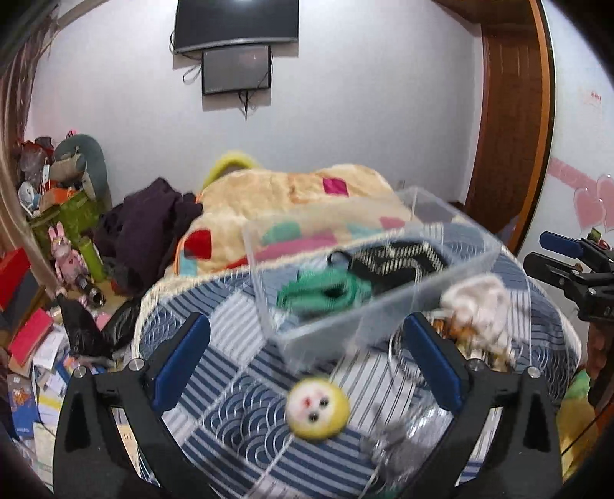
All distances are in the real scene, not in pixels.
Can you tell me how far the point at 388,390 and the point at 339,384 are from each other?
0.043 metres

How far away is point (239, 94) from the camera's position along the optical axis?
112.6 cm

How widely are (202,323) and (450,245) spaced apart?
12.64 inches

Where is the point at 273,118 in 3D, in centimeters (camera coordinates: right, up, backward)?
(-20.3, 78.4, -127.0)

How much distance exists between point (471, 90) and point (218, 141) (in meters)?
2.213

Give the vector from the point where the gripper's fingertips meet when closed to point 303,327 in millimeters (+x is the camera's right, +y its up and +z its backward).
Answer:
(-2, -17, -18)

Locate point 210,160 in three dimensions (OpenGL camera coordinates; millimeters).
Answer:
(-597, 542, -1300)

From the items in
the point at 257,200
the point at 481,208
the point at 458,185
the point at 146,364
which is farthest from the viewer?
the point at 458,185

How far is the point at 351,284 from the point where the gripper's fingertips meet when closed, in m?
0.042

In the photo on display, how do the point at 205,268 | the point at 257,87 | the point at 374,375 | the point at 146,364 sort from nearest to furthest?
the point at 146,364 < the point at 374,375 < the point at 205,268 < the point at 257,87

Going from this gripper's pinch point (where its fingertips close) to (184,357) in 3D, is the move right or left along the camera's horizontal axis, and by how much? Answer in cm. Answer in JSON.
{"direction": "left", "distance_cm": 4.8}

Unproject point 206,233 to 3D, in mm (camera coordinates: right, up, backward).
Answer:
(-255, 37, -560)

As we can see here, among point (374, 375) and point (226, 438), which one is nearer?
point (226, 438)

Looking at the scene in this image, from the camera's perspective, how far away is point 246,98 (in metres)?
1.148

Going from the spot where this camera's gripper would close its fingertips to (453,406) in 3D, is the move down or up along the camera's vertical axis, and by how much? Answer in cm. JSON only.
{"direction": "down", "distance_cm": 1.7}

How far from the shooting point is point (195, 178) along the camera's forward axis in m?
1.333

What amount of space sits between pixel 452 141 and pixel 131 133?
2484 millimetres

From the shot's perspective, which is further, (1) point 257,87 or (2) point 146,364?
(1) point 257,87

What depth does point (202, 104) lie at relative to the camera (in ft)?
3.588

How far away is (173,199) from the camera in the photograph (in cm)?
56.2

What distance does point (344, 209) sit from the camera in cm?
29.3

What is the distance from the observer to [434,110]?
1.463 m

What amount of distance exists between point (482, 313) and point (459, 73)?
2259mm

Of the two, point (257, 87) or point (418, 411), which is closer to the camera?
point (418, 411)

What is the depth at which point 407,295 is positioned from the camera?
0.545ft

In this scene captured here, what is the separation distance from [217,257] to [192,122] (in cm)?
107.5

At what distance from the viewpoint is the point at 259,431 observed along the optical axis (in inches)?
5.74
